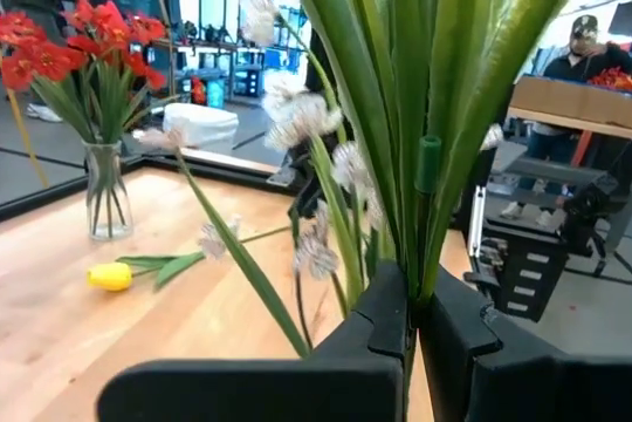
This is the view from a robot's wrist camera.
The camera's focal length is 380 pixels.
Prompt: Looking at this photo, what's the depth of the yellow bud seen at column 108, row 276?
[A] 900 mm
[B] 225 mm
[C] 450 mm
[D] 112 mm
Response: C

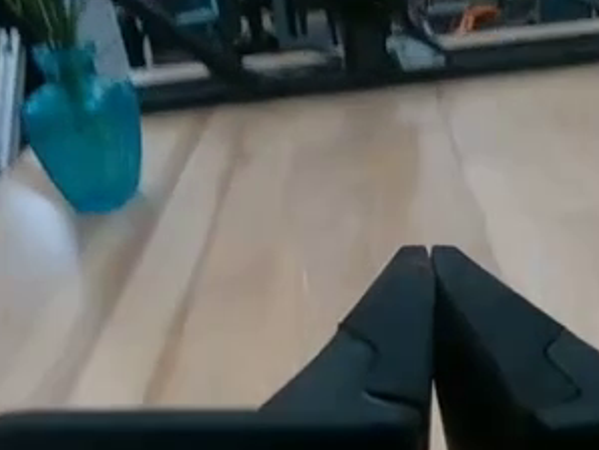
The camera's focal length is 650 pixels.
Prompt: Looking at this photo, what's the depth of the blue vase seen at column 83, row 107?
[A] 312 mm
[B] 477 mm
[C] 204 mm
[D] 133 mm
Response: B

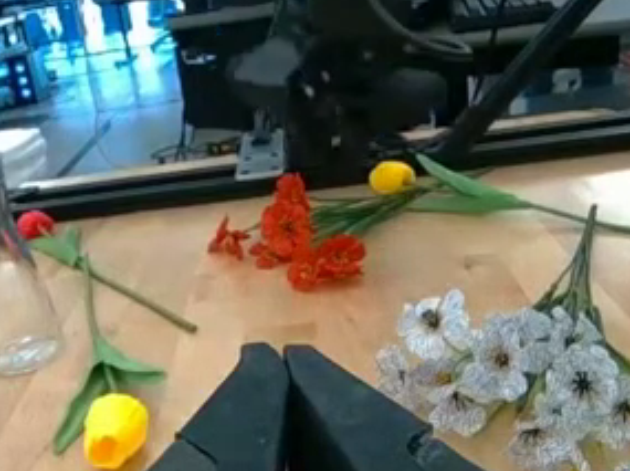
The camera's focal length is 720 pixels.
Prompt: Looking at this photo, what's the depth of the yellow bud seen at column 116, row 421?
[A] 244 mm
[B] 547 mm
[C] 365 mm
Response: C

